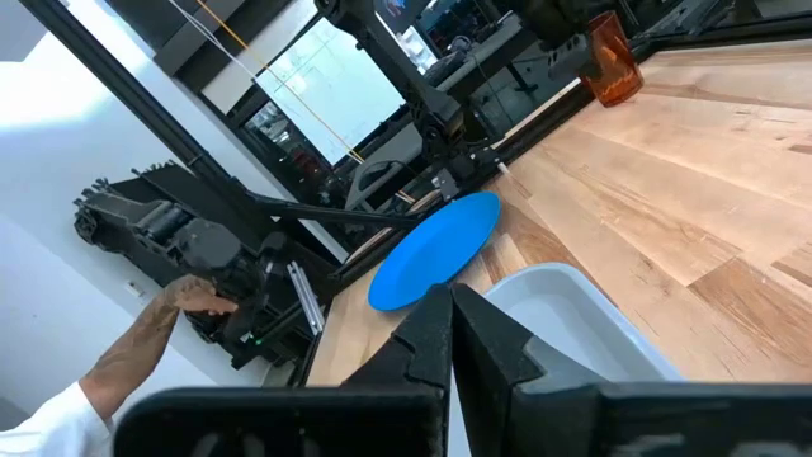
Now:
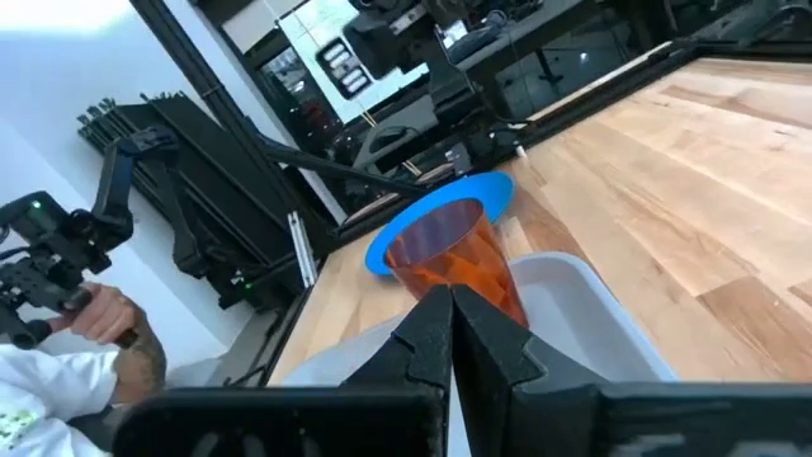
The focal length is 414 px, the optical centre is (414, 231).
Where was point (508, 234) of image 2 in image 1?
[501, 251]
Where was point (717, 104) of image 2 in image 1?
[679, 94]
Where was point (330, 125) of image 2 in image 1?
[320, 168]
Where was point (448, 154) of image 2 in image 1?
[434, 180]
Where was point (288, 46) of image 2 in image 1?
[268, 100]
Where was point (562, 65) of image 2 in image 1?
[535, 74]
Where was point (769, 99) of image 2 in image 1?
[726, 82]
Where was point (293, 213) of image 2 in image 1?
[292, 263]
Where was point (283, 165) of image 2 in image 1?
[276, 218]
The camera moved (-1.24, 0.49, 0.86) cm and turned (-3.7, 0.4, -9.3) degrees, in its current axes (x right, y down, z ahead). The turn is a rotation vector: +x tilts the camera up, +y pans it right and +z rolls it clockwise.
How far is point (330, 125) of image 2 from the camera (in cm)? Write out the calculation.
Same point in image 1: (320, 168)
Lens distortion: small
Corrected for the turn = (320, 168) rotated by (3.7, -0.4, 9.3) degrees = (329, 125)
Parallax in x = 329 - 330 = -1 px, too small to triangulate
Estimated depth ≈ 331.3 cm
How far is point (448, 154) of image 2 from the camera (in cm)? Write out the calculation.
Same point in image 1: (434, 180)
Lens distortion: small
Corrected for the turn = (434, 180) rotated by (3.7, -0.4, 9.3) degrees = (442, 156)
Parallax in x = 442 - 448 = -6 px, too small to triangulate
Estimated depth ≈ 79.4 cm
